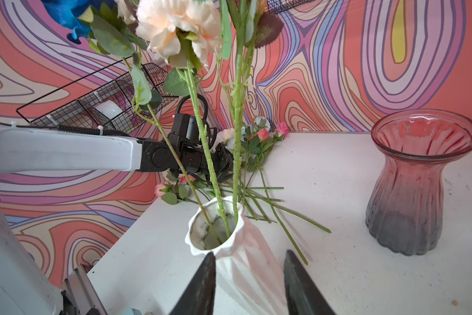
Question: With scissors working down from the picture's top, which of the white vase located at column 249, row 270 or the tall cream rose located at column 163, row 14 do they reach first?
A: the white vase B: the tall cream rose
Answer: B

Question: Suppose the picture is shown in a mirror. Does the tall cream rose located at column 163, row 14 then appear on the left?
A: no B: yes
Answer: A

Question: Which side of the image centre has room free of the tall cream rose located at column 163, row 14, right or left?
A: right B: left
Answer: A

